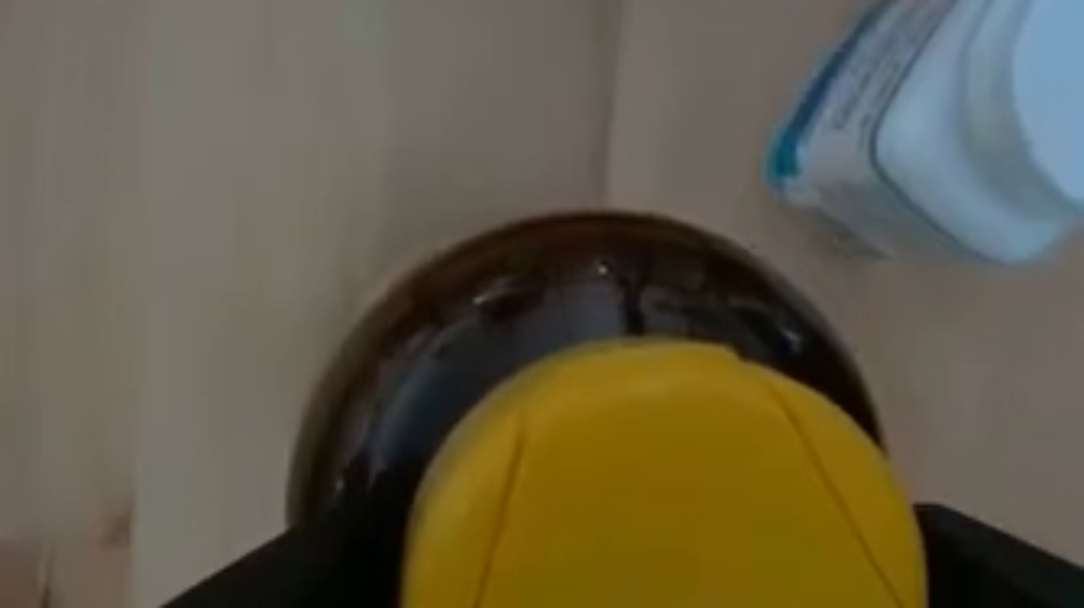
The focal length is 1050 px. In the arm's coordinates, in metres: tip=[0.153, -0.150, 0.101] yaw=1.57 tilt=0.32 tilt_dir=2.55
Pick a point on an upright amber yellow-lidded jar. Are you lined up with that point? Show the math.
Upright amber yellow-lidded jar: pixel (661, 590)
Spot straight below the gripper: (647, 558)
Gap right in the picture ~ -0.004 m
Gap up in the picture ~ 0.003 m
Picture right, in the arm's axes = (cos(yaw), sin(yaw)) = (cos(1.57), sin(1.57)) = (0.001, 1.000)
Picture up, in the arm's axes = (-sin(yaw), cos(yaw)) = (-1.000, 0.001)
Move = gap right * picture right + gap up * picture up = -0.004 * (0.001, 1.000) + 0.003 * (-1.000, 0.001) = (-0.003, -0.004) m
Goal = tip + move = (0.153, -0.150) + (-0.003, -0.004) = (0.150, -0.154) m
Length of the move = sqrt((-0.003)**2 + (-0.004)**2) = 0.005 m
Lined up (within 0.02 m)? 0.005 < 0.02, so yes
